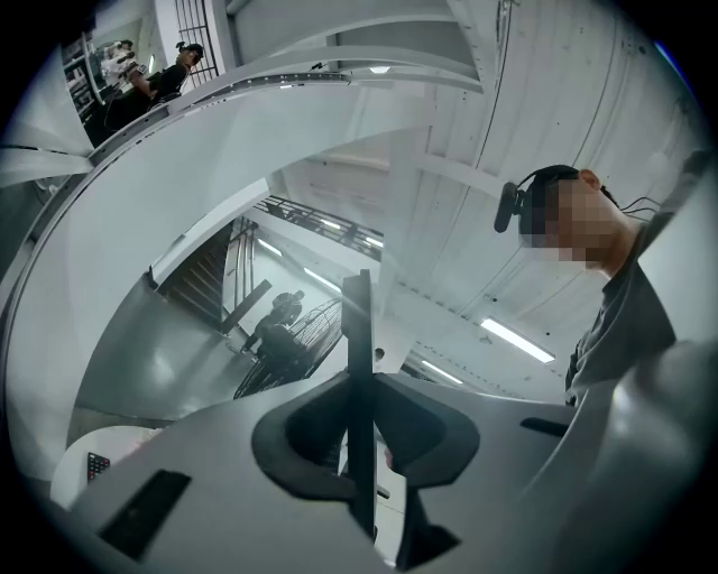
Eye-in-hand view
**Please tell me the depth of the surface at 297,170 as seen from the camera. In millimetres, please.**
5225 mm

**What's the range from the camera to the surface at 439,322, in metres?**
2.959 m

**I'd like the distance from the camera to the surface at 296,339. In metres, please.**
0.747 m

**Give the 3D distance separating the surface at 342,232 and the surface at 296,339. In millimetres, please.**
3715 mm

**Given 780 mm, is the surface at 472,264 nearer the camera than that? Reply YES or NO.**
NO

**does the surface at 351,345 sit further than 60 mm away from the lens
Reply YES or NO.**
YES

